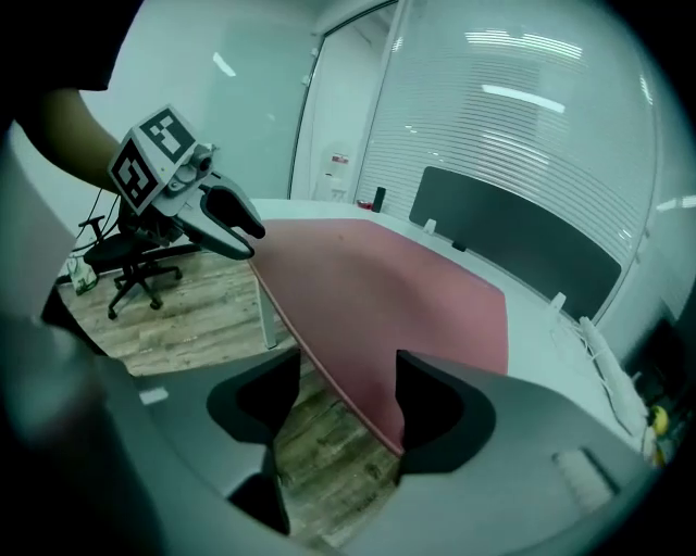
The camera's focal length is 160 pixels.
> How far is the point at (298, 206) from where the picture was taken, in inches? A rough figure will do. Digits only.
20
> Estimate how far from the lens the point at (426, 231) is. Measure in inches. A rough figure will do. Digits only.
24
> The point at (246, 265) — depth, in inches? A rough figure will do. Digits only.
56
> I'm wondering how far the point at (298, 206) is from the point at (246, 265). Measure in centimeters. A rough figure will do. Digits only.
123
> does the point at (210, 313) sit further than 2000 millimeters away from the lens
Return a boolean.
false
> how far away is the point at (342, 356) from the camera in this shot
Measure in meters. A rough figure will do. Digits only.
0.11
